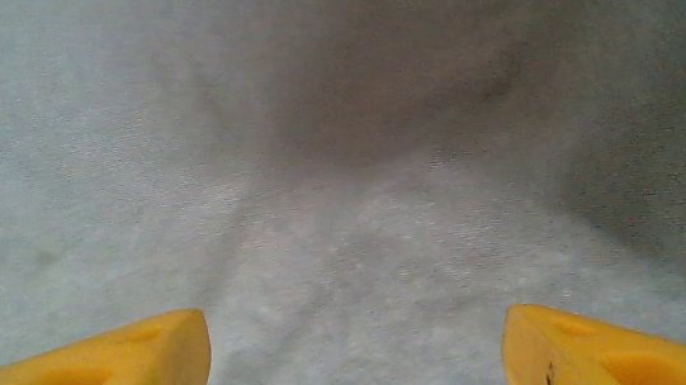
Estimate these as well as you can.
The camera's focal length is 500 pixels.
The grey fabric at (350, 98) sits five inches from the camera.
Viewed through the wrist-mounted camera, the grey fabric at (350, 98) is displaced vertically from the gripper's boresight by one inch up.
